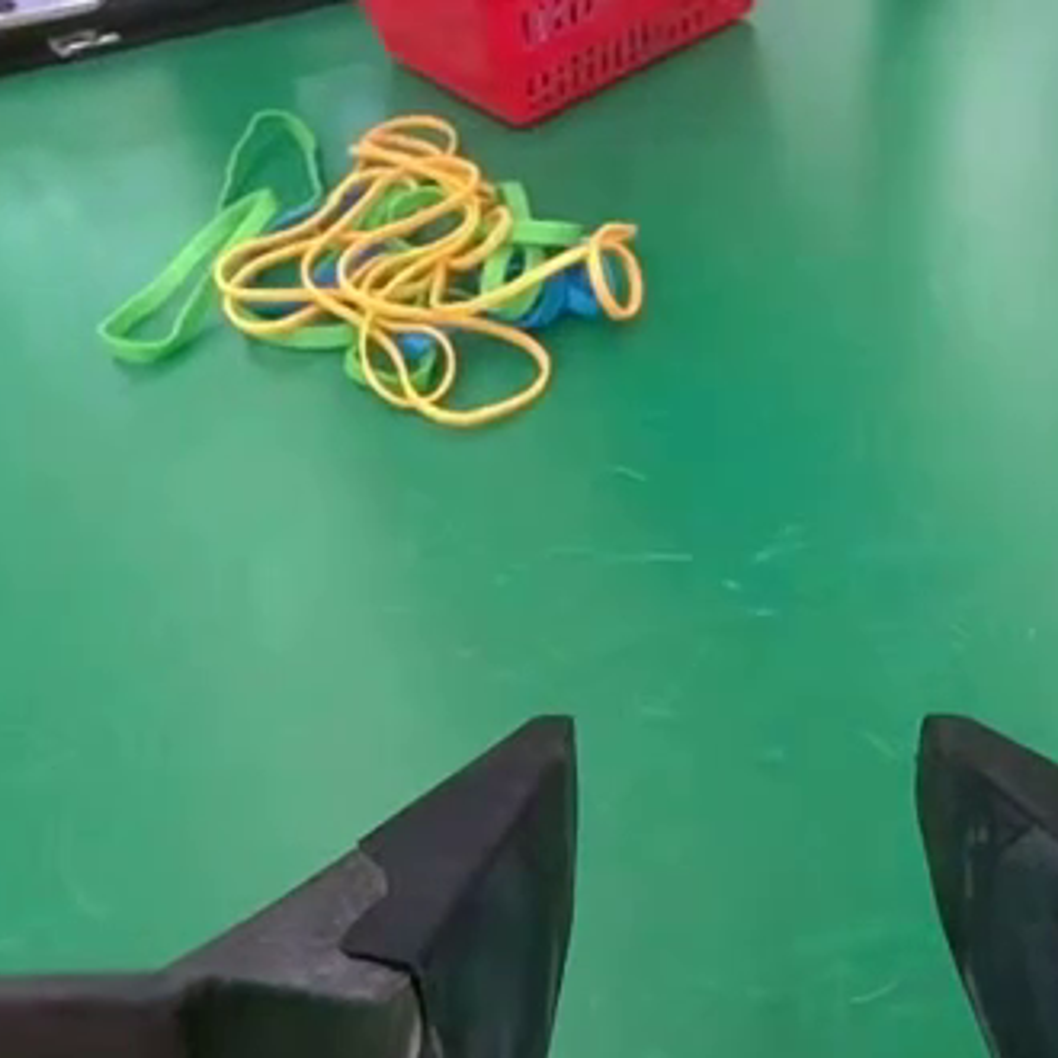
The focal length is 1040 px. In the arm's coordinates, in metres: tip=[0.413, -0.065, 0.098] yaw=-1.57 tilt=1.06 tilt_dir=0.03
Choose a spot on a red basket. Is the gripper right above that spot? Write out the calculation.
Red basket: pixel (524, 52)
Where the gripper would land: (747, 1055)
Error right in the picture ≈ -0.056 m
Error up in the picture ≈ 0.316 m
Picture right, in the arm's axes = (cos(yaw), sin(yaw)) = (cos(-1.57), sin(-1.57)) = (0.001, -1.000)
Picture up, in the arm's axes = (-sin(yaw), cos(yaw)) = (1.000, 0.001)
Move = error right · picture right + error up · picture up = -0.056 · (0.001, -1.000) + 0.316 · (1.000, 0.001) = (0.316, 0.056) m
Goal = tip + move = (0.413, -0.065) + (0.316, 0.056) = (0.729, -0.009) m
Distance to move = √(0.316² + 0.056²) = 0.321 m
Lined up (within 0.02 m)? 0.321 ≥ 0.02, so no
